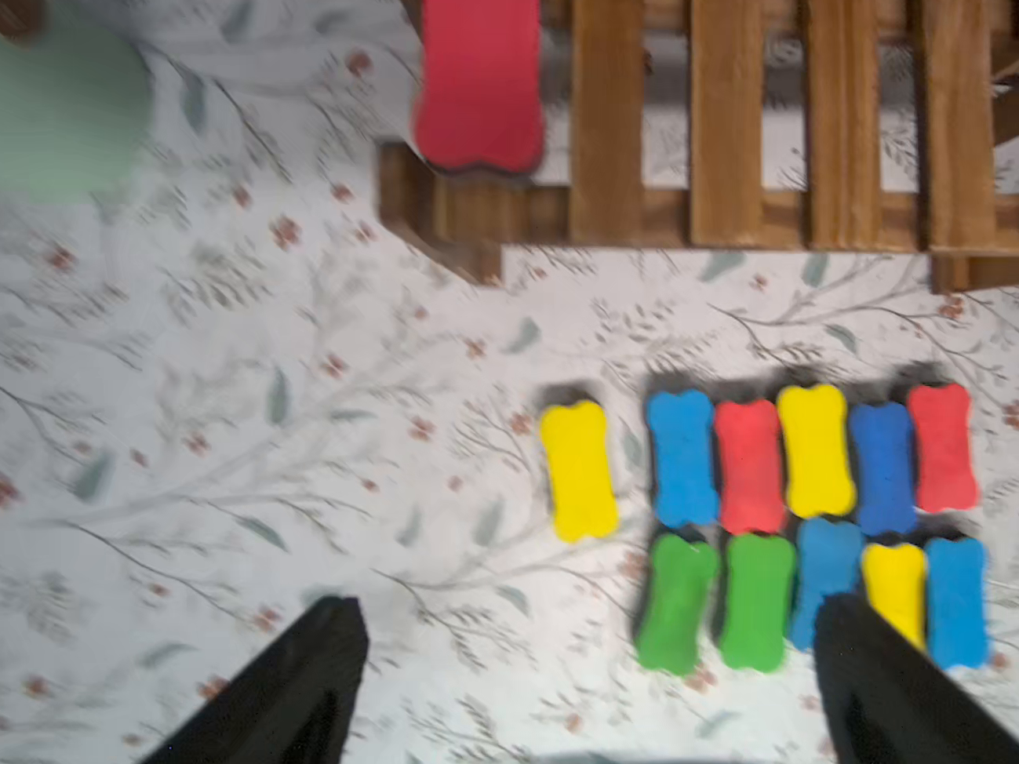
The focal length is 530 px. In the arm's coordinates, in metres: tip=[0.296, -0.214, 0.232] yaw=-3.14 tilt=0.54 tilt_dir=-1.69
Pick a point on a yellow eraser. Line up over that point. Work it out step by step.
Yellow eraser: pixel (573, 429)
Going straight down, the gripper lands at: (555, 444)
Error right in the image ≈ 0.011 m
Error up in the image ≈ 0.008 m
Image right, in the arm's axes = (cos(yaw), sin(yaw)) = (cos(-3.14), sin(-3.14)) = (-1.000, -0.002)
Image up, in the arm's axes = (-sin(yaw), cos(yaw)) = (0.002, -1.000)
Move = error right × image right + error up × image up = 0.011 × (-1.000, -0.002) + 0.008 × (0.002, -1.000) = (-0.011, -0.008) m
Target = tip + move = (0.296, -0.214) + (-0.011, -0.008) = (0.285, -0.222) m
Length of the move = √((-0.011)² + (-0.008)²) = 0.014 m
Lined up already (within 0.02 m)? 0.014 < 0.02, so yes
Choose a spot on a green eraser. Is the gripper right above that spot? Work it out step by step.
Green eraser: pixel (683, 563)
Going straight down, the gripper lands at: (555, 444)
Error right in the image ≈ 0.072 m
Error up in the image ≈ -0.063 m
Image right, in the arm's axes = (cos(yaw), sin(yaw)) = (cos(-3.14), sin(-3.14)) = (-1.000, -0.002)
Image up, in the arm's axes = (-sin(yaw), cos(yaw)) = (0.002, -1.000)
Move = error right × image right + error up × image up = 0.072 × (-1.000, -0.002) + (-0.063) × (0.002, -1.000) = (-0.072, 0.063) m
Target = tip + move = (0.296, -0.214) + (-0.072, 0.063) = (0.224, -0.151) m
Length of the move = √((-0.072)² + 0.063²) = 0.096 m
Lined up (within 0.02 m)? 0.096 ≥ 0.02, so no
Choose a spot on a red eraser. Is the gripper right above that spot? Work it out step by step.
Red eraser: pixel (479, 118)
Going straight down, the gripper lands at: (555, 444)
Error right in the image ≈ -0.025 m
Error up in the image ≈ 0.108 m
Image right, in the arm's axes = (cos(yaw), sin(yaw)) = (cos(-3.14), sin(-3.14)) = (-1.000, -0.002)
Image up, in the arm's axes = (-sin(yaw), cos(yaw)) = (0.002, -1.000)
Move = error right × image right + error up × image up = -0.025 × (-1.000, -0.002) + 0.108 × (0.002, -1.000) = (0.025, -0.108) m
Target = tip + move = (0.296, -0.214) + (0.025, -0.108) = (0.321, -0.322) m
Length of the move = √(0.025² + (-0.108)²) = 0.111 m
Lined up (within 0.02 m)? 0.111 ≥ 0.02, so no
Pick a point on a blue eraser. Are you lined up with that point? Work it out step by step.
Blue eraser: pixel (678, 416)
Going straight down, the gripper lands at: (555, 444)
Error right in the image ≈ 0.070 m
Error up in the image ≈ 0.014 m
Image right, in the arm's axes = (cos(yaw), sin(yaw)) = (cos(-3.14), sin(-3.14)) = (-1.000, -0.002)
Image up, in the arm's axes = (-sin(yaw), cos(yaw)) = (0.002, -1.000)
Move = error right × image right + error up × image up = 0.070 × (-1.000, -0.002) + 0.014 × (0.002, -1.000) = (-0.070, -0.014) m
Target = tip + move = (0.296, -0.214) + (-0.070, -0.014) = (0.226, -0.228) m
Length of the move = √((-0.070)² + (-0.014)²) = 0.071 m
Lined up (within 0.02 m)? 0.071 ≥ 0.02, so no
